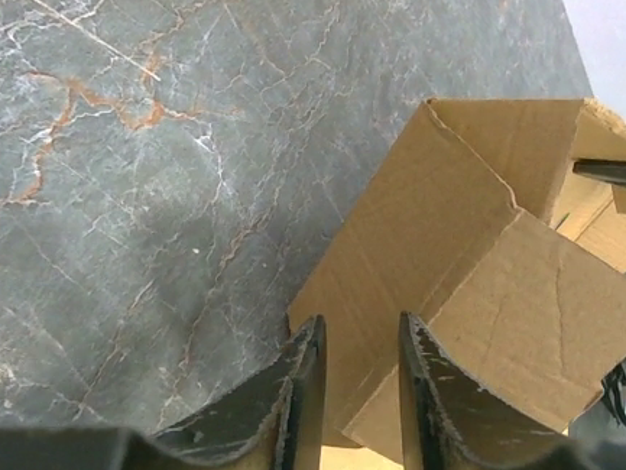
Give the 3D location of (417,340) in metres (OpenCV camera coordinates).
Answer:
(0.023, 0.023, 0.122)

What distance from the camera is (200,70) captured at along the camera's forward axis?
205 millimetres

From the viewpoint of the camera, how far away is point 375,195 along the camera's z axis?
0.192 meters

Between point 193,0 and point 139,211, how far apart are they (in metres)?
0.085

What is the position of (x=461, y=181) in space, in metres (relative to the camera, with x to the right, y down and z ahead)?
(0.044, -0.016, 0.163)

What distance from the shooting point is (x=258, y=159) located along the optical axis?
0.217 meters

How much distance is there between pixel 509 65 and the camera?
17.88 inches

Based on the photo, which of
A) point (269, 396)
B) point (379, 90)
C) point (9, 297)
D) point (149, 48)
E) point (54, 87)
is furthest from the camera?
point (379, 90)

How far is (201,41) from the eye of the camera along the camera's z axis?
209 mm

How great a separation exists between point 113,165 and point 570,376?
5.90 inches

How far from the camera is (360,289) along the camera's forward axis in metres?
0.181

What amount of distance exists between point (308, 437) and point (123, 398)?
0.070 meters

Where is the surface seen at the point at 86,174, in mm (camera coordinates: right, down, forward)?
(-63, -17, 165)

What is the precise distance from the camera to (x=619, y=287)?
154mm

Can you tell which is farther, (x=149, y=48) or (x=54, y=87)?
(x=149, y=48)

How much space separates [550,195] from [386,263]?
0.054 meters

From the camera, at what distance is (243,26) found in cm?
22.6

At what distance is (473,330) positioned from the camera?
159mm

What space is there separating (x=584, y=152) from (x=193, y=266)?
0.171m

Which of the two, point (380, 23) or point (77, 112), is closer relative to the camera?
point (77, 112)

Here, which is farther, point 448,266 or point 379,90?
point 379,90

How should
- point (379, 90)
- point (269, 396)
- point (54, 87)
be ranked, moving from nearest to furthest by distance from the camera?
point (269, 396) → point (54, 87) → point (379, 90)

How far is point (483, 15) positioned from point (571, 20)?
1.041 feet
